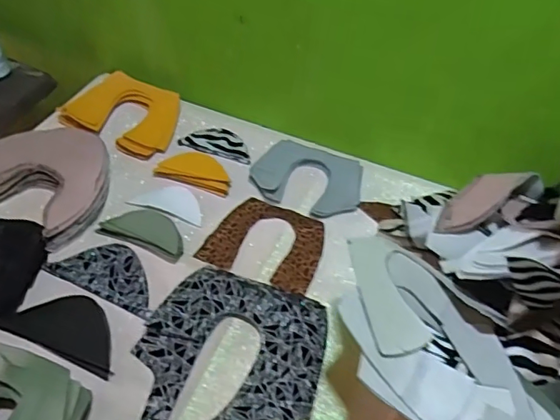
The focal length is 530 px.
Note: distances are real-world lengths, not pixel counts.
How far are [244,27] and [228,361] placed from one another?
438 millimetres

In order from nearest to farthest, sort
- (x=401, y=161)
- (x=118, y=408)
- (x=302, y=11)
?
(x=118, y=408) → (x=302, y=11) → (x=401, y=161)

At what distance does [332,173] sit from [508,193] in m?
0.240

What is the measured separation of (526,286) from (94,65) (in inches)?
29.13

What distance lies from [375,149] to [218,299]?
0.320 meters

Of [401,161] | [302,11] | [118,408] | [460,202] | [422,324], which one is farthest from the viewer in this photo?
[401,161]

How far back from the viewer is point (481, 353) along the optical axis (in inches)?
18.65

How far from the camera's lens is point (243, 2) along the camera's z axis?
2.271ft

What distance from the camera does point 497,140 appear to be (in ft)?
2.281

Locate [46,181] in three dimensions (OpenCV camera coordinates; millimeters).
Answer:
(-318, -39, 718)

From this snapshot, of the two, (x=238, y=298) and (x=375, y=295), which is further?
(x=238, y=298)

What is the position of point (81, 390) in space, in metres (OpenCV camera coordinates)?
(-0.193, 0.176, 0.512)

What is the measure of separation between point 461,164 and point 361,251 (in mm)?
311

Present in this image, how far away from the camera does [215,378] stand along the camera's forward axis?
0.556m

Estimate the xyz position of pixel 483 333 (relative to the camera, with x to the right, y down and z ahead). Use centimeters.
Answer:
(19.3, 11.7, 49.9)

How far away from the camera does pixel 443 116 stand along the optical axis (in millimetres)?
690

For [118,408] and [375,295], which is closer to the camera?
[375,295]

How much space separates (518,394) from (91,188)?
55.6 centimetres

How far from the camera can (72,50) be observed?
88.2 cm

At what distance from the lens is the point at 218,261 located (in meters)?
0.655

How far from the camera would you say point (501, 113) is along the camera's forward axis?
0.667 meters

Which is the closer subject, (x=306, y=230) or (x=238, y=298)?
(x=238, y=298)

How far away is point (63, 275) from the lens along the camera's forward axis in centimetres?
63.2
